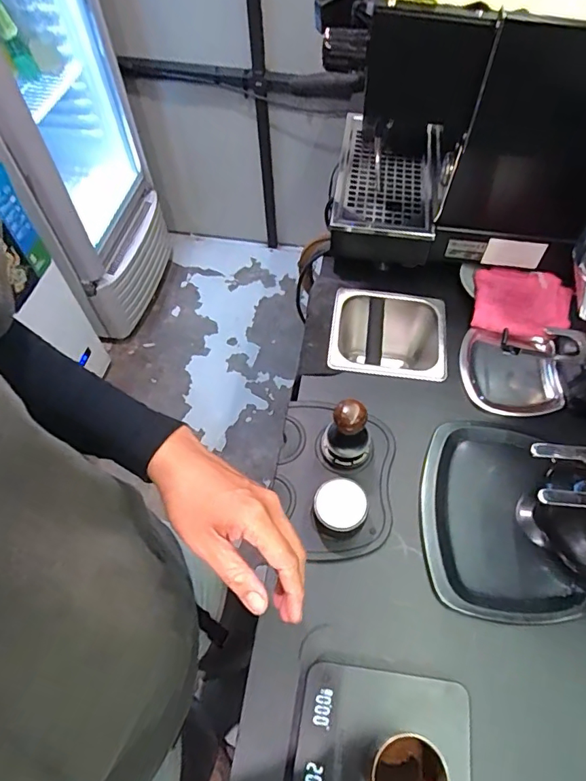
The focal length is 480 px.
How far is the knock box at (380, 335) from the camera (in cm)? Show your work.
Opposite edges: (329, 335), (445, 335)
Real span: about 19.2 cm
Apparent span = 445 - 329 = 116 px
Depth = focal length * real span / apparent span = 480 * 19.2 / 116 = 79.4 cm
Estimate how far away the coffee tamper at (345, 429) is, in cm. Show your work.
Opposite edges: (346, 399), (346, 468)
Real span: about 8.5 cm
Apparent span = 468 - 399 = 69 px
Depth = focal length * real span / apparent span = 480 * 8.5 / 69 = 59.1 cm
